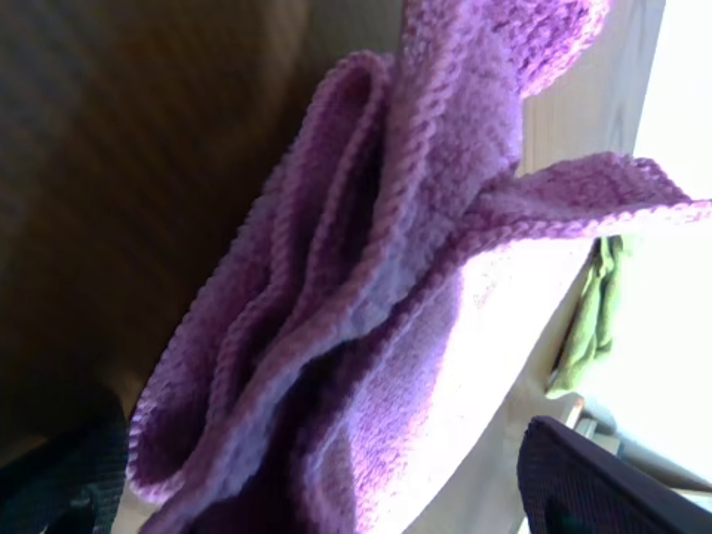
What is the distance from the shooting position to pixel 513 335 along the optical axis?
0.161m

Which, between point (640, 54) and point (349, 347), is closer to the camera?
point (349, 347)

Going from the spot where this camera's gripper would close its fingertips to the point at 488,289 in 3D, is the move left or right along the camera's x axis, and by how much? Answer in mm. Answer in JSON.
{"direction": "right", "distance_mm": 43}

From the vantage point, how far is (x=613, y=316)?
60.3cm

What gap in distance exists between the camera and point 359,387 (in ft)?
0.256

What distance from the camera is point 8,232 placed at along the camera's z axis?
0.066m

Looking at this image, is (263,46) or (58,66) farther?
(263,46)

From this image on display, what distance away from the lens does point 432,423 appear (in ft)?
0.431

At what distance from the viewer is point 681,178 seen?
0.599 meters

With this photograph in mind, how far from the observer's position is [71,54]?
65 mm

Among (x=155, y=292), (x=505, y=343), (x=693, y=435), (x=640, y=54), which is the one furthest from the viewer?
(x=693, y=435)

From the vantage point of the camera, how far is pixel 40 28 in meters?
0.061

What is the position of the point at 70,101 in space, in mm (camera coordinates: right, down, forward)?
(-42, -24, 67)

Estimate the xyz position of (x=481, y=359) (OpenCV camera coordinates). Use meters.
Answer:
(0.037, 0.027, 0.145)

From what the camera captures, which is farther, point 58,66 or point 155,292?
point 155,292

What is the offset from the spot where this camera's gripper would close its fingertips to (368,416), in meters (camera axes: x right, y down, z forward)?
(0.011, -0.003, 0.004)

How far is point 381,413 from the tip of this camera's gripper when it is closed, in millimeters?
17

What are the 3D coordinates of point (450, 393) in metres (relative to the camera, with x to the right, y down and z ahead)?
(0.026, 0.035, 0.135)

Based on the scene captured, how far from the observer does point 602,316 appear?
0.601 meters

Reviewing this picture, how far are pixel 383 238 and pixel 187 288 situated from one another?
1.92 inches

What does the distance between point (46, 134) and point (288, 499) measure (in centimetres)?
6.8

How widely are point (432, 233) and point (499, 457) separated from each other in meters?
0.487

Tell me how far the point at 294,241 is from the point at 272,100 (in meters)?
0.031

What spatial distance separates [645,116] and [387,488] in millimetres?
569

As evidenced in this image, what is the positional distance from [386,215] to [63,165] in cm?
4.9

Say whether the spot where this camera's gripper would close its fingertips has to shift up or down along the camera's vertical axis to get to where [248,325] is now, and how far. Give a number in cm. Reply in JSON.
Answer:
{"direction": "up", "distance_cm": 2.3}

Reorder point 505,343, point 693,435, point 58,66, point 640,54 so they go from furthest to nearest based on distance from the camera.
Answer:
point 693,435
point 640,54
point 505,343
point 58,66
